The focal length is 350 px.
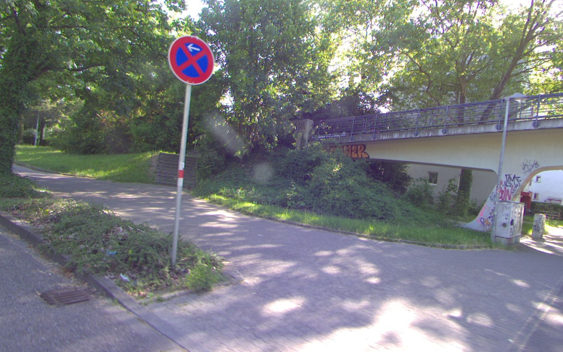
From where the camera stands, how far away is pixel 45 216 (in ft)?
23.6

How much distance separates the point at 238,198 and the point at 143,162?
804 centimetres

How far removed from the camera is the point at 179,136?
22.2 m

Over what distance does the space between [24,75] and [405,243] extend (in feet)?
37.7

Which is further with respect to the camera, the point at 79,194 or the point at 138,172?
the point at 138,172

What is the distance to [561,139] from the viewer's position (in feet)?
43.6

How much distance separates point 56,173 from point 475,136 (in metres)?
18.7

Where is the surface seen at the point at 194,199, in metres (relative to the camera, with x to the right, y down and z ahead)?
(-3.19, 0.83, 13.16)

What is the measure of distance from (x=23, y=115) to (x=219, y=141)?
370 inches

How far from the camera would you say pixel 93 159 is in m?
22.4

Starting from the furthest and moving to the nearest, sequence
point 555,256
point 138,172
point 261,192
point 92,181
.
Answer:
point 138,172, point 92,181, point 261,192, point 555,256

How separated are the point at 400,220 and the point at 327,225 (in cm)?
366

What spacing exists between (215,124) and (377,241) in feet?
32.1

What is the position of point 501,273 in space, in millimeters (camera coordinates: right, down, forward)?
(4629, 1976, 7133)

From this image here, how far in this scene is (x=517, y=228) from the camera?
442 inches

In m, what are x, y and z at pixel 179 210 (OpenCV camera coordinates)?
(-2.91, 0.94, 10.26)

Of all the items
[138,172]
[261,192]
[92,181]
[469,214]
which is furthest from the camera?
[469,214]

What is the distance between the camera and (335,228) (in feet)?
31.7

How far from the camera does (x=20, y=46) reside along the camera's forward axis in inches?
403

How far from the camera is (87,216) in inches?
259

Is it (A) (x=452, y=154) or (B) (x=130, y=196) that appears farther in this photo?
(A) (x=452, y=154)

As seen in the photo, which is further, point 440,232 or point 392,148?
point 392,148

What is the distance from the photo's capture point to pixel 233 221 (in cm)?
940
